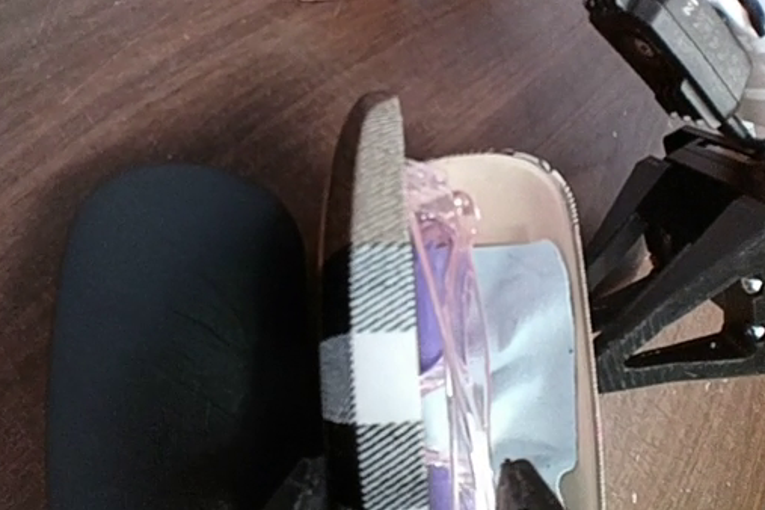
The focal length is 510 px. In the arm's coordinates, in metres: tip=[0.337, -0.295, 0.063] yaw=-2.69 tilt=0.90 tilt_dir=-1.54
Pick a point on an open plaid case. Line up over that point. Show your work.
Open plaid case: at (368, 343)
Where the gripper would land: (330, 456)
Offset right in the picture: about -0.016 m (measured in the arm's xy plane; from this camera angle, the point appears right of the landing spot)
Offset up in the picture: about 0.027 m
Picture right, in the arm's axes = (cos(yaw), sin(yaw)) = (cos(-2.69), sin(-2.69)) = (-0.900, -0.436)
Picture up, in the arm's axes = (-sin(yaw), cos(yaw)) = (0.436, -0.900)
Move = offset right * picture right + offset up * picture up = -0.016 * (-0.900, -0.436) + 0.027 * (0.436, -0.900) = (0.026, -0.017) m
Goal = tip + move = (0.337, -0.295) + (0.026, -0.017) = (0.363, -0.312) m
Distance to move = sqrt(0.026^2 + (-0.017)^2) = 0.031 m
Lined up before the move (within 0.02 m)? 0.031 >= 0.02, so no
